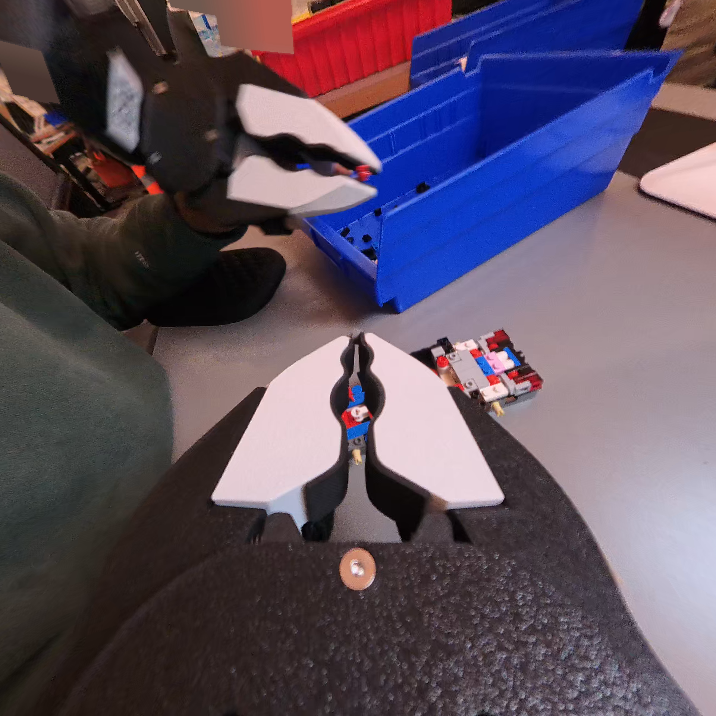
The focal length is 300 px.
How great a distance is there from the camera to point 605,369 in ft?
0.667

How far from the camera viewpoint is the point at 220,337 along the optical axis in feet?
1.079

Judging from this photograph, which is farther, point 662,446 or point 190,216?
point 190,216

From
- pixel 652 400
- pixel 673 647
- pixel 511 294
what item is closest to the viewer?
pixel 673 647

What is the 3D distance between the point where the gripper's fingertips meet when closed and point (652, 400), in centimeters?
18.8

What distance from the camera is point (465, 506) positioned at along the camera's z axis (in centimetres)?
6.3

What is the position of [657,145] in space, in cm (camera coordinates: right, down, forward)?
(34.0, -24.1, 34.1)

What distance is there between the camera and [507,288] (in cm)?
26.9

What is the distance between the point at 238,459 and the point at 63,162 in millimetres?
4663

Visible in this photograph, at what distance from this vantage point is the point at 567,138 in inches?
9.15

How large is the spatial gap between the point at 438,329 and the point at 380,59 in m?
0.697

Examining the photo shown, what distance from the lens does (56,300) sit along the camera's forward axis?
261mm

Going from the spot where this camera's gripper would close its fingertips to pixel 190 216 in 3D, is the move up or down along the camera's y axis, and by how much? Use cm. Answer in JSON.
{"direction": "up", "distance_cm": 11.9}

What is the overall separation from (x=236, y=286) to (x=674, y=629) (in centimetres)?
40.4

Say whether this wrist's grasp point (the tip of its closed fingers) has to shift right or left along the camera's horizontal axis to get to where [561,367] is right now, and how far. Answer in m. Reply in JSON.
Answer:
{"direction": "right", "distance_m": 0.144}

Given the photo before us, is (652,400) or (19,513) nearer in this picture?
(19,513)

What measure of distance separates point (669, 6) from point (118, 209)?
4313mm

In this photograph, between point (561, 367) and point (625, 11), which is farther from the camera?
point (625, 11)

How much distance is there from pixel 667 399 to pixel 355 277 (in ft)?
0.767

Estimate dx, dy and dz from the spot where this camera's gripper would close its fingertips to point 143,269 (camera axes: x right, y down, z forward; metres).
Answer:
(-0.243, -0.092, 0.196)

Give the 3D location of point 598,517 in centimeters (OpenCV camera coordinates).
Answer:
(12.6, 8.3, 15.7)

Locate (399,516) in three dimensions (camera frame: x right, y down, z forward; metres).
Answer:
(0.010, 0.038, 0.072)

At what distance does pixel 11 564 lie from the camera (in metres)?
0.147

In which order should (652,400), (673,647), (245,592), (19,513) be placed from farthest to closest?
1. (652,400)
2. (19,513)
3. (673,647)
4. (245,592)

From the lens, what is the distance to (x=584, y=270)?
259 mm

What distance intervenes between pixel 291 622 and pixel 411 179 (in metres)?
0.464

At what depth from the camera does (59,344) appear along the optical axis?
0.759ft
